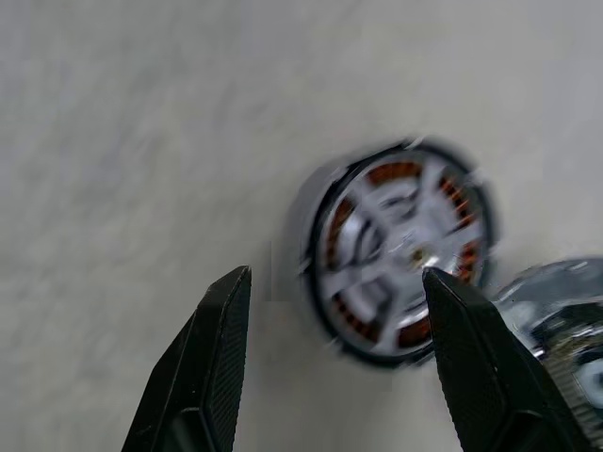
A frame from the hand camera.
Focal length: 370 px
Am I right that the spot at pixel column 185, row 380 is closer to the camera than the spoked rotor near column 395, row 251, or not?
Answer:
yep
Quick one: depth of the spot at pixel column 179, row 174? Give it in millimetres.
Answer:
138
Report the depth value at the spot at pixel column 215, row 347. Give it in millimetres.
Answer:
71
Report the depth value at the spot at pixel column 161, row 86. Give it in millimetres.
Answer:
137
